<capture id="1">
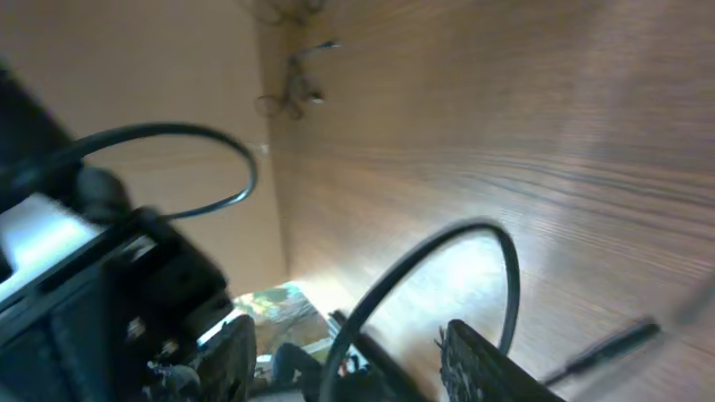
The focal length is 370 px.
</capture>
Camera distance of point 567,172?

27.5 cm

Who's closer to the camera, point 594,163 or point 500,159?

point 594,163

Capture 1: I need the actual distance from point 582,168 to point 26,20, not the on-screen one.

100.3 cm

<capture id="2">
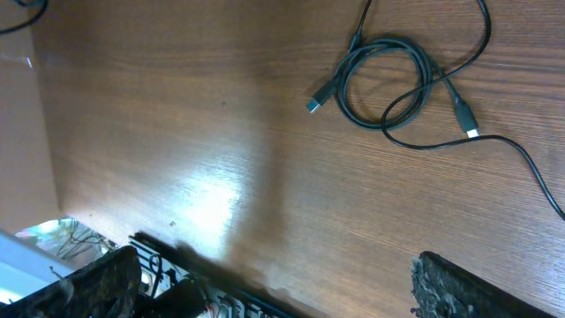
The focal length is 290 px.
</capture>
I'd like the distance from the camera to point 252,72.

36.4 cm

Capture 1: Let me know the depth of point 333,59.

57.6 cm

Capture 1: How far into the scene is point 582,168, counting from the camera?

26.4 cm

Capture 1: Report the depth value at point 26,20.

72.4 cm

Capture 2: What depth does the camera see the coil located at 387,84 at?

28.4 cm

